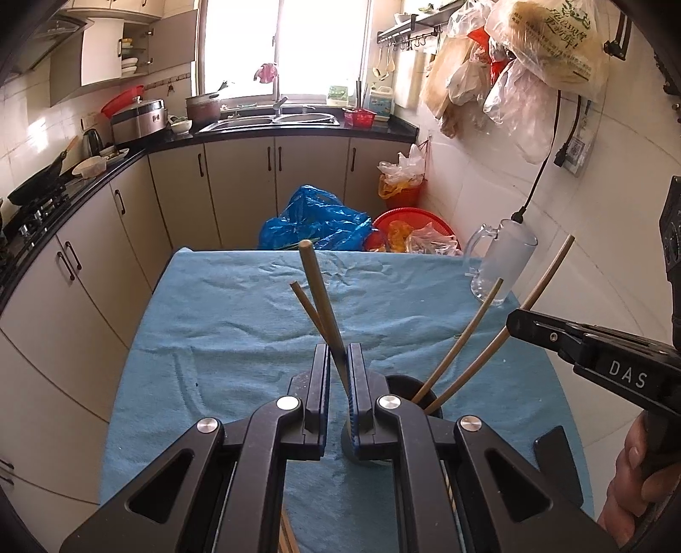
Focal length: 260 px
Am I right that point (353, 309) is closer to the camera than point (495, 218), or not?
Answer:
yes
Looking at this photo, would you say point (349, 206) is nearer to the camera than point (182, 354)?
Answer:
no
Compare the depth of point (175, 172) and point (159, 409); which is closer to the camera?
Answer:
point (159, 409)
How far is point (175, 172) away from point (495, 218) (millimetres)?
Answer:
1458 millimetres
Camera-to-point (516, 226) range (millimetres)?
Answer:
375 millimetres
How far apart are point (516, 226) and point (353, 309) in real space, point to point (millimetres)?
Answer:
322 millimetres
Distance of point (159, 409) relative to point (349, 206) (millimetres)?
Answer:
1324 millimetres
